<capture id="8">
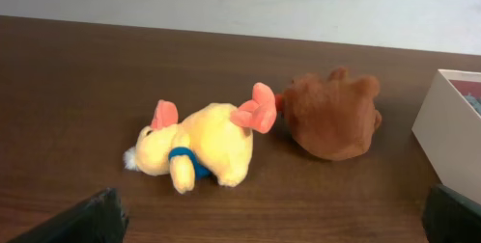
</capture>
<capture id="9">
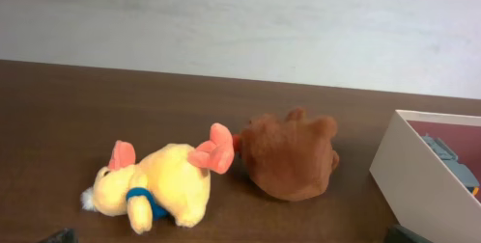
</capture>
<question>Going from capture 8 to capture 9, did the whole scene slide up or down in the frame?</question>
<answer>Down.</answer>
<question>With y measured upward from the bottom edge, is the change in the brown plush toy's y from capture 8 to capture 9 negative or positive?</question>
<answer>Negative.</answer>
